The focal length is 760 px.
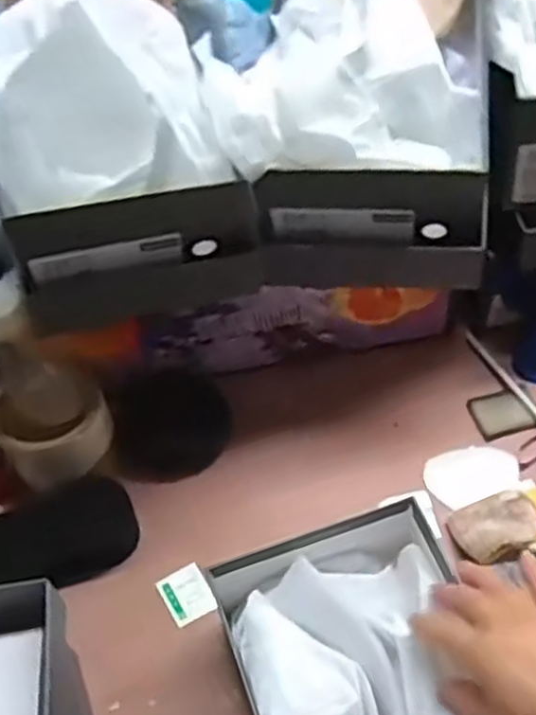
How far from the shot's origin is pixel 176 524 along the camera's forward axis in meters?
0.635

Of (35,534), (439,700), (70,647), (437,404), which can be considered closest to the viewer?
(439,700)

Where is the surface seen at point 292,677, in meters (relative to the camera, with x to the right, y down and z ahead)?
(0.014, 0.198, 0.445)

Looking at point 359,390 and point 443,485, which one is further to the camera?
point 359,390

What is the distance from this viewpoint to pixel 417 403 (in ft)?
2.273

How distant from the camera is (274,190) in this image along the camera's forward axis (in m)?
0.546

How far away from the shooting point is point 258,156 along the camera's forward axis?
1.688 feet

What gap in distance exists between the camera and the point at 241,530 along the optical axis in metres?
0.636

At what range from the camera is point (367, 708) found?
43.6 cm

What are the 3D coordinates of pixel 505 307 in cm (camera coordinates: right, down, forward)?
(21.9, -4.5, 69.3)

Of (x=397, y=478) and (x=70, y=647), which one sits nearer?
(x=70, y=647)

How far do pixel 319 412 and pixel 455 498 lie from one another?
0.160 metres

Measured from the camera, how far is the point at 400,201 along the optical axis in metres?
0.544

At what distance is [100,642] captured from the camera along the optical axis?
0.557 metres

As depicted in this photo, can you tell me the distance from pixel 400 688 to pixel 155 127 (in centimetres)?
35.2

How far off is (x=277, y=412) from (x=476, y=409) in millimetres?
182

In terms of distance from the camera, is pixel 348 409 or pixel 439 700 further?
pixel 348 409

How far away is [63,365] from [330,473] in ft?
0.784

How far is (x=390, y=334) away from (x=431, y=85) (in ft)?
0.792

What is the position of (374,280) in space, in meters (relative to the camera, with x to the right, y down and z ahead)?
(0.081, -0.055, 0.578)

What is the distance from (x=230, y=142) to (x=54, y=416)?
25.2 cm

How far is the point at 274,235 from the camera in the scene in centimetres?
56.6

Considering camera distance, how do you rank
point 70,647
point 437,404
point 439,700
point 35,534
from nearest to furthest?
point 439,700, point 70,647, point 35,534, point 437,404
